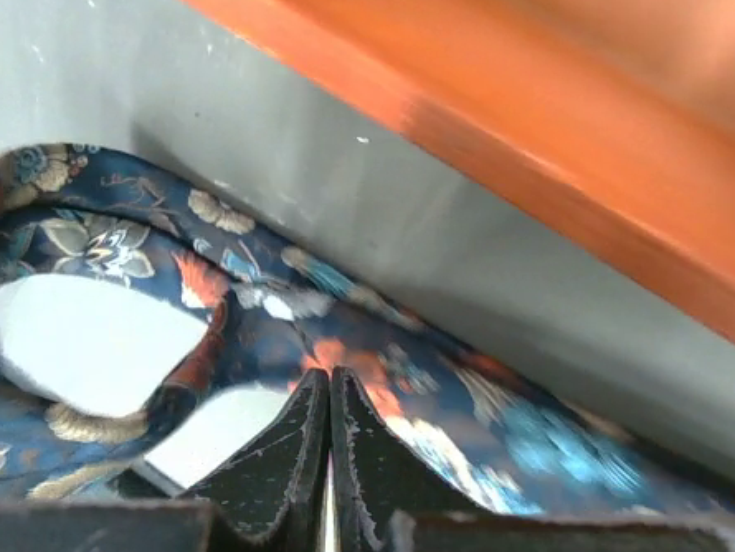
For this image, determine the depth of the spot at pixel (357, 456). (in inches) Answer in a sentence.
The spot at pixel (357, 456) lies at roughly 3.6in from the camera.

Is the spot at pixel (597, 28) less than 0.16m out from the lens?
Yes.

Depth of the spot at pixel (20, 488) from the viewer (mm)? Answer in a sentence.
The range from the camera to the spot at pixel (20, 488) is 115mm.

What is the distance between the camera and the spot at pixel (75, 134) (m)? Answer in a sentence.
The camera sees the spot at pixel (75, 134) at a depth of 0.176m.

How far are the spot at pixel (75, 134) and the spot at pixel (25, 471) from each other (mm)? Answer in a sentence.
A string stretched from the spot at pixel (75, 134) to the spot at pixel (25, 471) would measure 99mm.

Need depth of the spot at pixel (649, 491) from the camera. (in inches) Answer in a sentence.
Relative to the camera, the spot at pixel (649, 491) sits at a depth of 5.2in.

